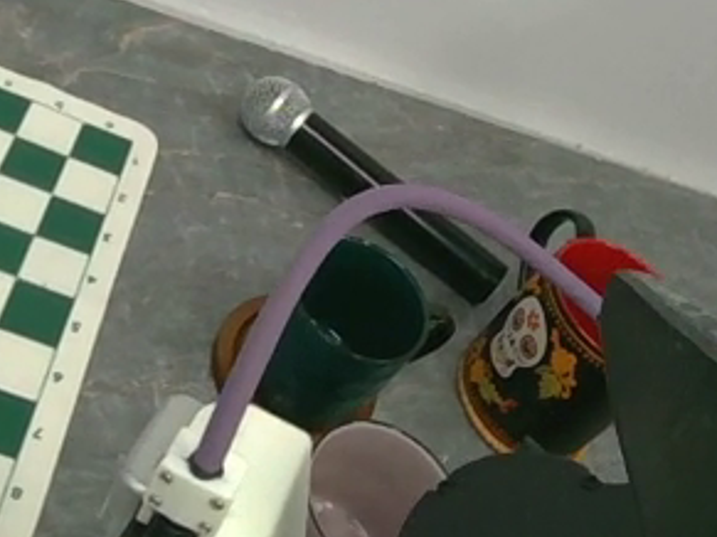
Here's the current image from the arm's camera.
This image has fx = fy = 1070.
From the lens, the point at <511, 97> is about 97 centimeters away.
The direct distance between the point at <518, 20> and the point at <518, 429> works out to 37 centimeters.
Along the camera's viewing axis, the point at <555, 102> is 98 centimeters out.
